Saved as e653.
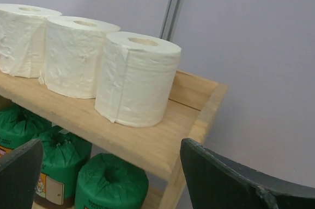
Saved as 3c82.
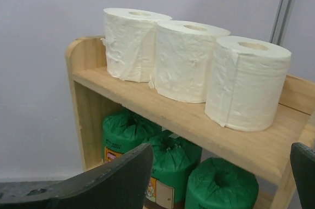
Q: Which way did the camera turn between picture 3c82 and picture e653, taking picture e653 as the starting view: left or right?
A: Left.
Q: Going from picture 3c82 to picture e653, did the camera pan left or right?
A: Right.
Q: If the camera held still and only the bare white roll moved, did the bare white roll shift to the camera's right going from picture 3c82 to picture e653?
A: No.
